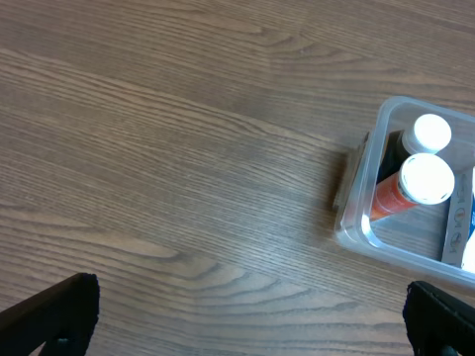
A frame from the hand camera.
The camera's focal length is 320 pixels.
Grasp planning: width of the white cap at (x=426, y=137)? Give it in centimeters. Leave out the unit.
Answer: 3.4
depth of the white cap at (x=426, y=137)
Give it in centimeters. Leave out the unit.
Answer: 24.1
